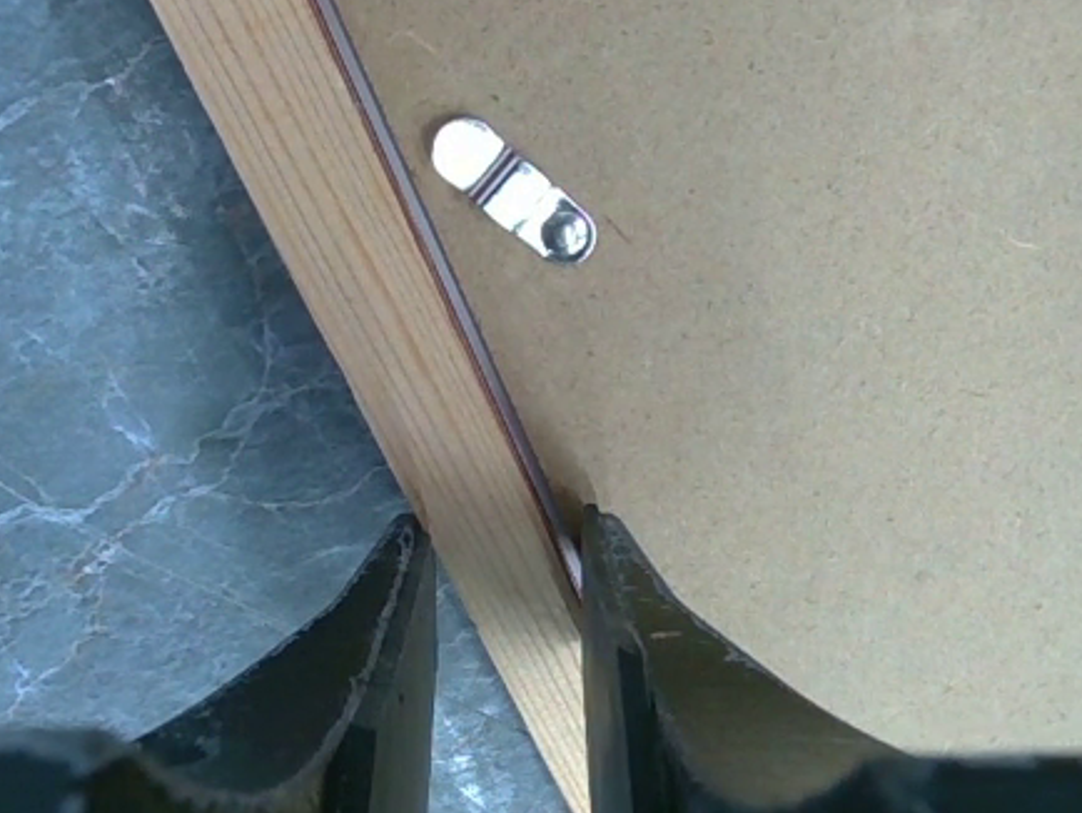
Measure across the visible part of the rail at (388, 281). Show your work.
True size ≈ 1.7 cm
Opposite edges: (315, 319), (441, 254)
Size in pixels = √((441 - 315)² + (319 - 254)²) = 142 px
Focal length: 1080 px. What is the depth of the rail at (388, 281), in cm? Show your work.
Depth = focal length · true size / size in pixels = 1080 · 1.7 / 142 = 12.9 cm
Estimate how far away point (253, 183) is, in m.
0.121
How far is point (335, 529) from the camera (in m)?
0.157
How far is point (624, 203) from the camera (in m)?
0.139
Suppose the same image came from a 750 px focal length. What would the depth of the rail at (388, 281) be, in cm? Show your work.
Depth = focal length · true size / size in pixels = 750 · 1.7 / 142 = 9.0 cm
